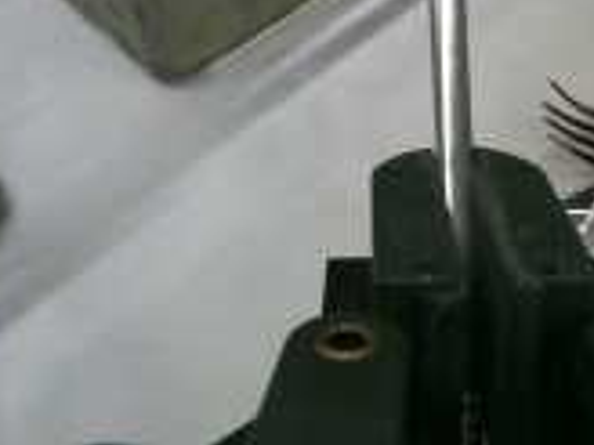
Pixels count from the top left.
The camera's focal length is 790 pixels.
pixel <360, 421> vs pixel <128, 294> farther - pixel <128, 294>
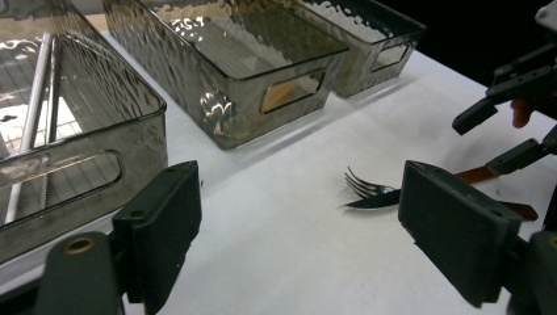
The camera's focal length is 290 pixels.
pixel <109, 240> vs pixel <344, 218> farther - pixel <344, 218>
